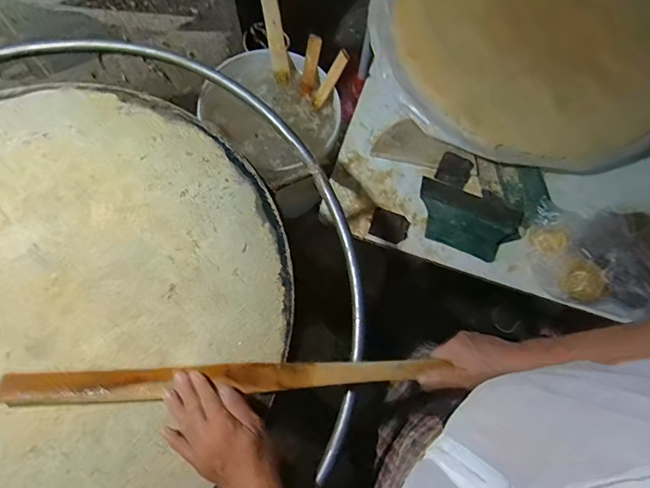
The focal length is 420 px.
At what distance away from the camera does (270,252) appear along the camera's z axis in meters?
0.564

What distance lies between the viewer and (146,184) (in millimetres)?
579

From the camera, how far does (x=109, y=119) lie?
60.9 centimetres

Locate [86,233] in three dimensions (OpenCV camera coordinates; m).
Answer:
(-0.314, -0.014, 0.549)

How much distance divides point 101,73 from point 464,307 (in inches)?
44.11

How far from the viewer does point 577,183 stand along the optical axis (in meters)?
0.847

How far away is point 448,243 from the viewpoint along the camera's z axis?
2.598 feet

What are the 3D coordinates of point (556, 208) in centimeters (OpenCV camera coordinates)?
(44.5, -6.8, 80.3)

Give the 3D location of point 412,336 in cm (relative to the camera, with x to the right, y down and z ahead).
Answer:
(28.0, 29.5, 133.3)

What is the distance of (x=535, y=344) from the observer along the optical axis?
1.636 feet

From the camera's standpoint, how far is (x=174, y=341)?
0.519 m

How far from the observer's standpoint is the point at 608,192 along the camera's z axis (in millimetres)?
832

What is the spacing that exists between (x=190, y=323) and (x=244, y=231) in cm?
14.0

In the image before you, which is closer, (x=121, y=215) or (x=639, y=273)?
(x=121, y=215)

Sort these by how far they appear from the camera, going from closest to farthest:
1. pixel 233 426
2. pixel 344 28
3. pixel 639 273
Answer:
pixel 233 426
pixel 639 273
pixel 344 28

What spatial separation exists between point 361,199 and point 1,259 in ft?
1.857

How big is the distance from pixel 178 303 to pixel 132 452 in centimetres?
17.5

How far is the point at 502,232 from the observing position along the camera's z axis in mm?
795

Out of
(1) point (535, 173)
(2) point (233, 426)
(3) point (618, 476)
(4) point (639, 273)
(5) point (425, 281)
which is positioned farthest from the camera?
(5) point (425, 281)

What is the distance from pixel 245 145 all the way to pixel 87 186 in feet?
1.175

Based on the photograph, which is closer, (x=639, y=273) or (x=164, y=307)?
(x=164, y=307)

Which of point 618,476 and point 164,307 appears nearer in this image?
point 618,476

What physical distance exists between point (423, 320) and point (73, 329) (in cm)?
102.7
